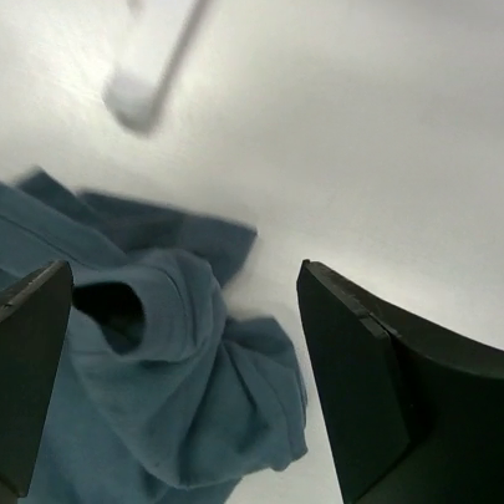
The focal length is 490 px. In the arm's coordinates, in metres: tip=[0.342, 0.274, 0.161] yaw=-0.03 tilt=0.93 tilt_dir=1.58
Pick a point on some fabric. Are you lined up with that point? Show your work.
Fabric: pixel (179, 398)
Where the gripper would land if lowered straight down: (196, 259)
Error right in the picture ≈ -0.009 m
Error up in the picture ≈ -0.065 m
Picture right, in the arm's axes = (cos(yaw), sin(yaw)) = (cos(-0.03), sin(-0.03)) = (1.000, -0.030)
Picture up, in the arm's axes = (-sin(yaw), cos(yaw)) = (0.030, 1.000)
Move = error right × picture right + error up × picture up = -0.009 × (1.000, -0.030) + (-0.065) × (0.030, 1.000) = (-0.011, -0.065) m
New position = tip + move = (0.342, 0.274) + (-0.011, -0.065) = (0.331, 0.209) m
Distance to move = √((-0.011)² + (-0.065)²) = 0.066 m
Lined up (within 0.02 m)? 0.066 ≥ 0.02, so no
